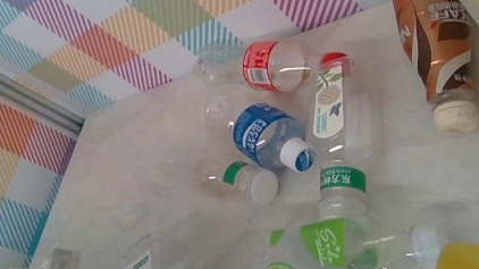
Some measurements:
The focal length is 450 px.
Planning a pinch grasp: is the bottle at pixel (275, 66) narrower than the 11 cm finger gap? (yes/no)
Yes.
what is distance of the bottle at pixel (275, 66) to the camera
Estimated at 51.7 cm.
